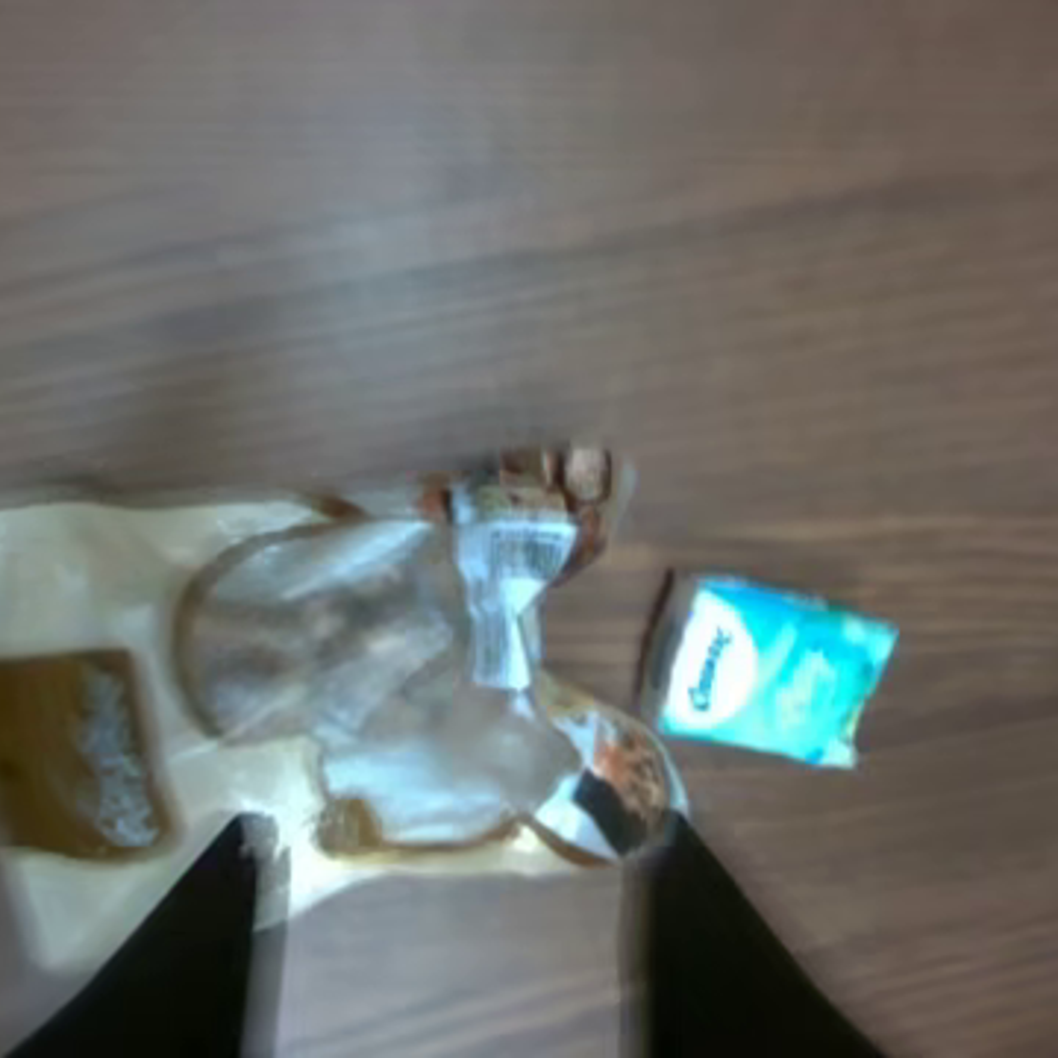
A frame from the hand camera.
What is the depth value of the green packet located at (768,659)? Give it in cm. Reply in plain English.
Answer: Roughly 31.2 cm from the viewpoint.
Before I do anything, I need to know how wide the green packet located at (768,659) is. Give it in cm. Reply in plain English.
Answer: roughly 7.2 cm
